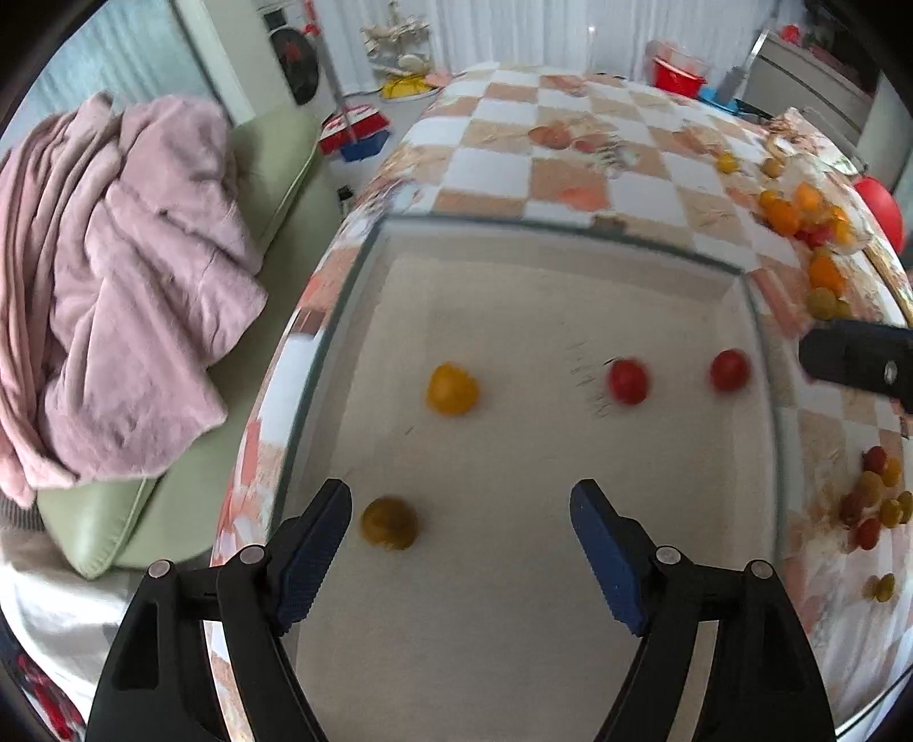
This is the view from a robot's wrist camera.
width of the small orange fruit seen at (451,387) in scene - 22 millimeters
distance from the red tomato seen at (626,379) to the white tray seen at (483,632) - 125 millimeters
